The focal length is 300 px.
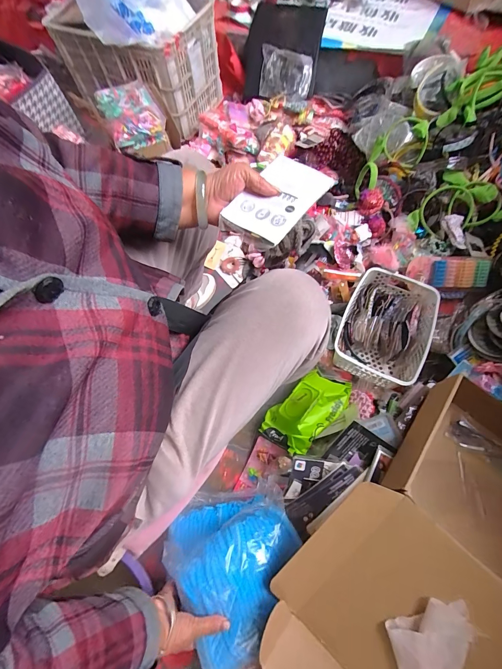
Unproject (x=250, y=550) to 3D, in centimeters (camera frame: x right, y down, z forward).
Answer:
(-0.1, 35.7, 49.7)

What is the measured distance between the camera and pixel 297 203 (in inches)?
15.95

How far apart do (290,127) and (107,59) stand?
2.339 feet

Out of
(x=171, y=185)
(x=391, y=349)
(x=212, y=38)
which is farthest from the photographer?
(x=212, y=38)

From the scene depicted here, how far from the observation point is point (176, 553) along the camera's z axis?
0.501 m

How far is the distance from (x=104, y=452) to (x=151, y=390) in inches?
2.12

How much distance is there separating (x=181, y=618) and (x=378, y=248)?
0.892 m

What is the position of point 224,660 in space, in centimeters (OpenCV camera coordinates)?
(-4.0, 48.6, 44.9)

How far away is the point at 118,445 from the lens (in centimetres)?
19.9

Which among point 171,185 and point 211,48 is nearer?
point 171,185

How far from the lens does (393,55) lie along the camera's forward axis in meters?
0.997

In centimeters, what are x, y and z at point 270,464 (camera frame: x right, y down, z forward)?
(4.4, 29.1, 67.6)

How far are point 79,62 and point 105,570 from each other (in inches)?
63.28

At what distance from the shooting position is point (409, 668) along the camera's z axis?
418 millimetres

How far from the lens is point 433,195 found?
0.830 m

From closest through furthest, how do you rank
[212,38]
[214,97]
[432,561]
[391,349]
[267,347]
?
1. [267,347]
2. [432,561]
3. [391,349]
4. [212,38]
5. [214,97]

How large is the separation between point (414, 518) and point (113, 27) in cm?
146.3

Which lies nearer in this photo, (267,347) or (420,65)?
(267,347)

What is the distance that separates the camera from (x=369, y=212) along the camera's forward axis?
0.912 metres

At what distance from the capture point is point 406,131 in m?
0.892

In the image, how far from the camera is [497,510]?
54.0cm

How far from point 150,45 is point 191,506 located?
1365 millimetres

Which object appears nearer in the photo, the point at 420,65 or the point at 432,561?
the point at 432,561
